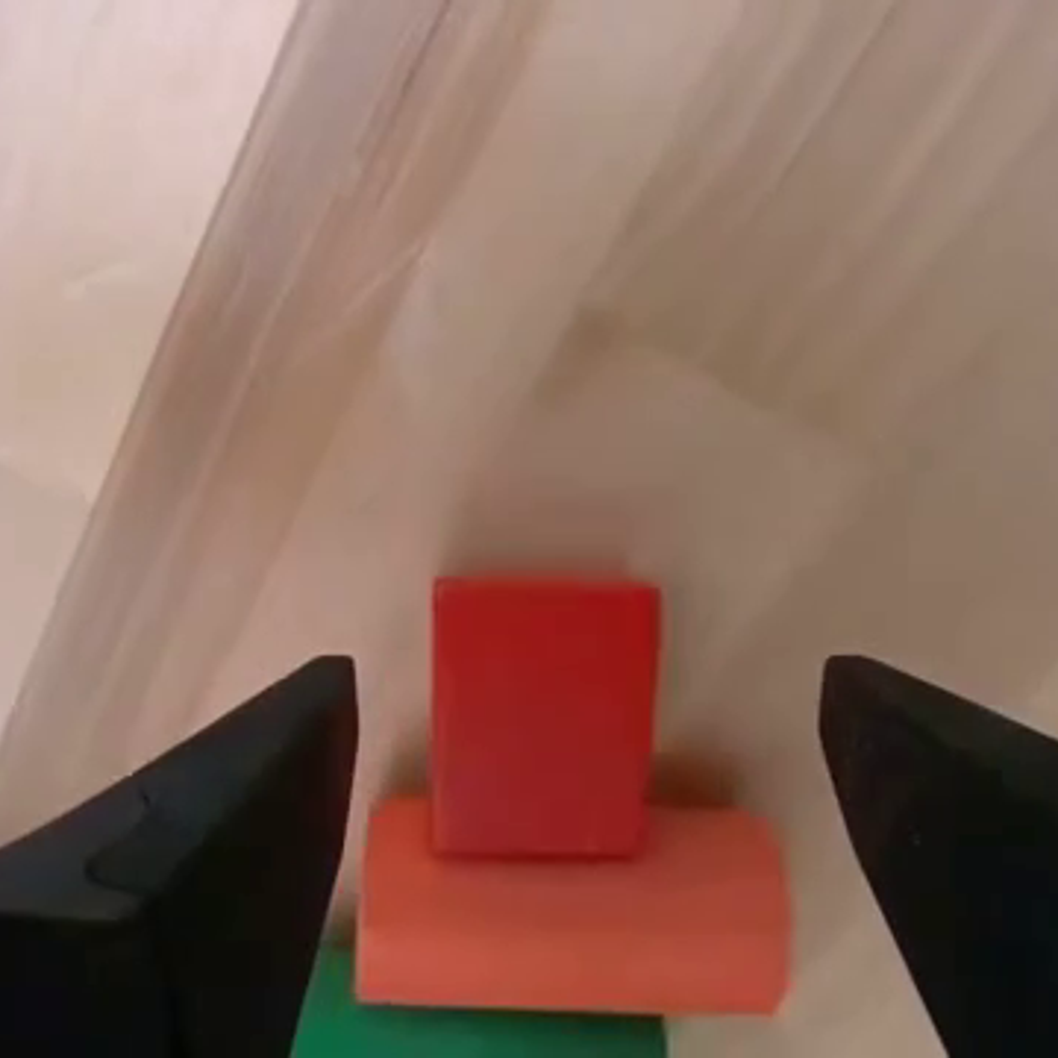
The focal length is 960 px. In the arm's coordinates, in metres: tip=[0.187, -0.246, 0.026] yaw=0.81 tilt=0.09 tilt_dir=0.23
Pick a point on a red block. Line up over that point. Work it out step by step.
Red block: at (545, 715)
Spot straight below the gripper: (567, 662)
Error right in the image: about -0.002 m
Error up in the image: about -0.008 m
Image right, in the arm's axes = (cos(yaw), sin(yaw)) = (cos(0.81), sin(0.81)) = (0.689, 0.724)
Image up, in the arm's axes = (-sin(yaw), cos(yaw)) = (-0.724, 0.689)
Move = error right * image right + error up * image up = -0.002 * (0.689, 0.724) + (-0.008) * (-0.724, 0.689) = (0.004, -0.007) m
Goal = tip + move = (0.187, -0.246) + (0.004, -0.007) = (0.191, -0.253) m
Distance to move = sqrt(0.004^2 + (-0.007)^2) = 0.008 m
Already lined up (within 0.02 m)? 0.008 < 0.02, so yes
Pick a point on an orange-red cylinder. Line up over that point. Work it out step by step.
Orange-red cylinder: at (574, 909)
Spot straight below the gripper: (567, 662)
Error right in the image: about 0.001 m
Error up in the image: about -0.035 m
Image right, in the arm's axes = (cos(yaw), sin(yaw)) = (cos(0.81), sin(0.81)) = (0.689, 0.724)
Image up, in the arm's axes = (-sin(yaw), cos(yaw)) = (-0.724, 0.689)
Move = error right * image right + error up * image up = 0.001 * (0.689, 0.724) + (-0.035) * (-0.724, 0.689) = (0.026, -0.023) m
Goal = tip + move = (0.187, -0.246) + (0.026, -0.023) = (0.213, -0.269) m
Distance to move = sqrt(0.026^2 + (-0.023)^2) = 0.035 m
Already lined up (within 0.02 m)? 0.035 >= 0.02, so no
